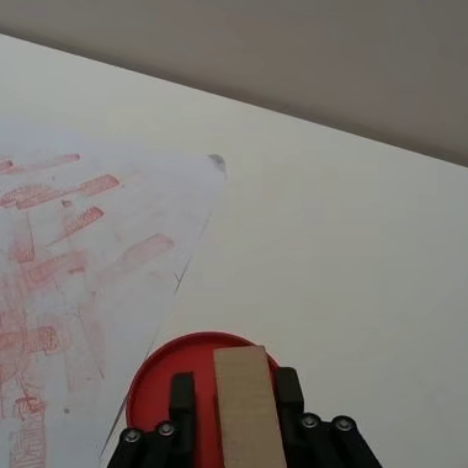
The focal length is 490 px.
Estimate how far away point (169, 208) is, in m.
0.27
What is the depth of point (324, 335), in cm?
22.6
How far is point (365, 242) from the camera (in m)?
0.26
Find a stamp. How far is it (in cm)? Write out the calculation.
Pixel: (246, 421)
Opposite edges: (219, 419), (276, 413)
Size in the image = sqrt((276 - 219)^2 + (419 - 413)^2) = 57 px
Physical size: about 1.8 cm
Distance = focal length * physical size / size in the image = 490 * 1.8 / 57 = 15.5 cm
